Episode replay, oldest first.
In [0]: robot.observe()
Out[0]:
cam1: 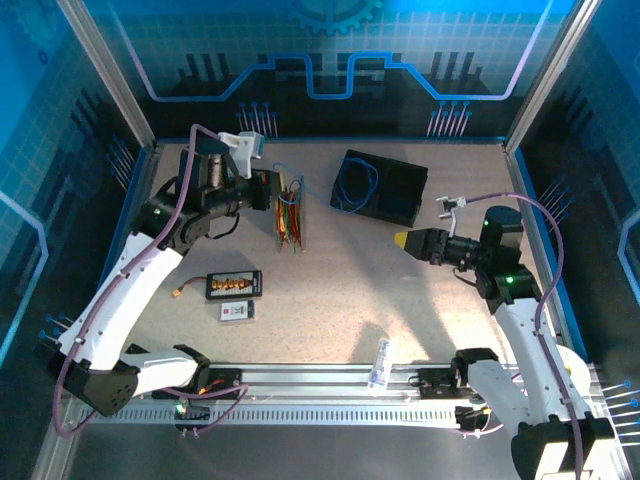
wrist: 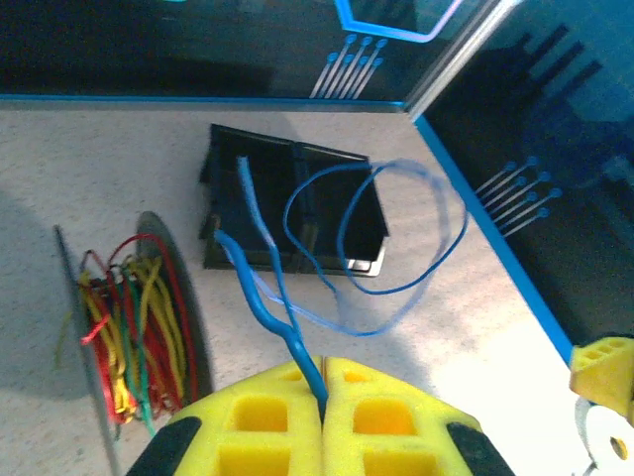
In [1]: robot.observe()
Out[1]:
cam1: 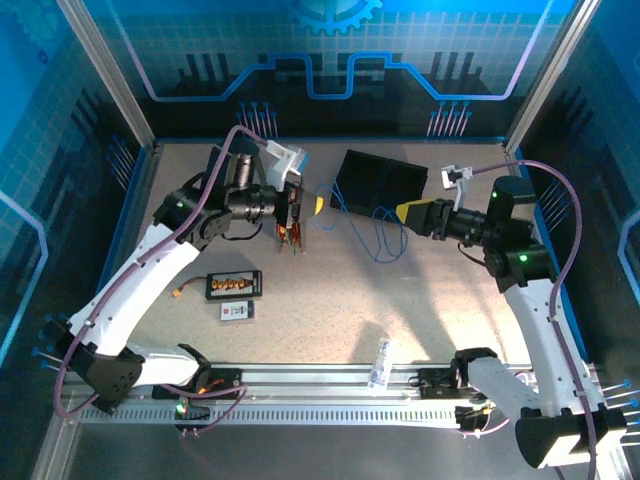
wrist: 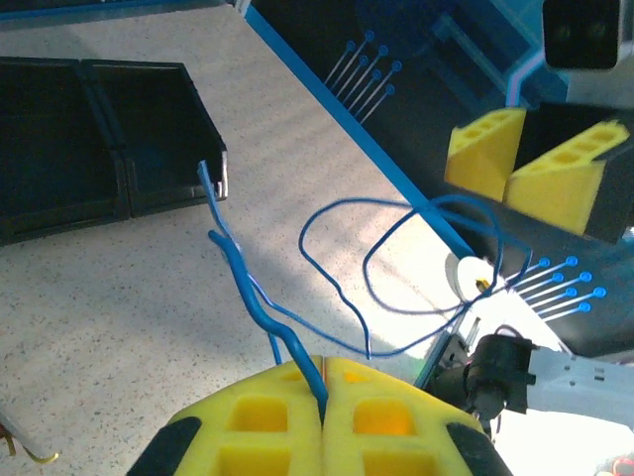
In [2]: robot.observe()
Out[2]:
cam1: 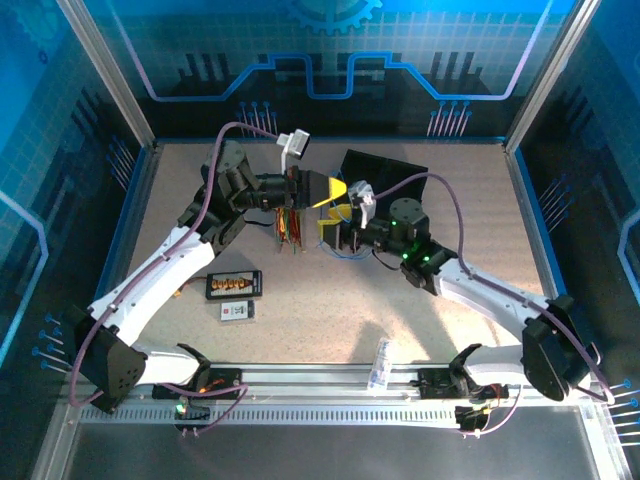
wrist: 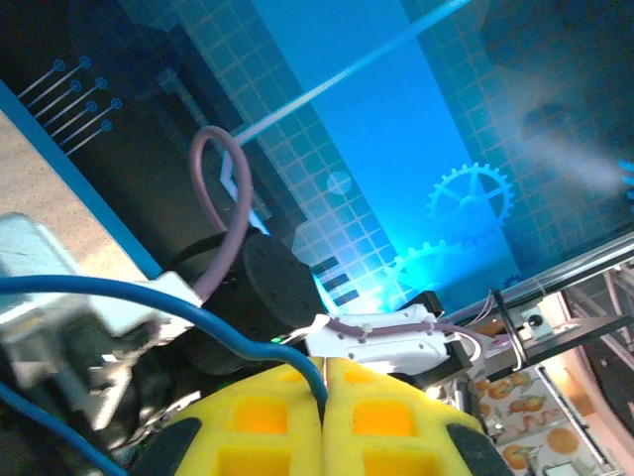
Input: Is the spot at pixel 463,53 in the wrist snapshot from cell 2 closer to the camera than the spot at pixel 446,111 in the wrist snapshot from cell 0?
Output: Yep.
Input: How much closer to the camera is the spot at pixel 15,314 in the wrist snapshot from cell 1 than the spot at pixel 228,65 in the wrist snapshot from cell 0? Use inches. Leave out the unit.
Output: 9.7
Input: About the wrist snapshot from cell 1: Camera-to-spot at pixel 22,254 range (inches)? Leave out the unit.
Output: 15.0
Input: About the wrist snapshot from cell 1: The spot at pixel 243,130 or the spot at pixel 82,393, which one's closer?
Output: spot at pixel 82,393
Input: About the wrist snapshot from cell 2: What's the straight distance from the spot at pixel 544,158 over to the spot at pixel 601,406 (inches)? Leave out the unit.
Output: 164.6
